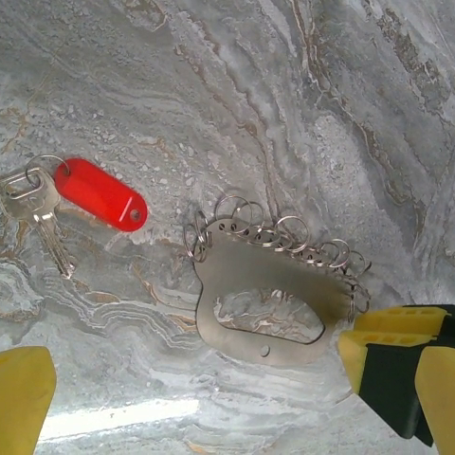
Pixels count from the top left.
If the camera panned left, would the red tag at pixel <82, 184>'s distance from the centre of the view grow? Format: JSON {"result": "no"}
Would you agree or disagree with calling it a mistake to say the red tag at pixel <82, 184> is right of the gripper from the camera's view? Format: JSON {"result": "agree"}
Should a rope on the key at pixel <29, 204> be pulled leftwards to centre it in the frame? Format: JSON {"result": "no"}
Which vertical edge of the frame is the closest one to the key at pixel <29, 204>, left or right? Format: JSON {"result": "left"}
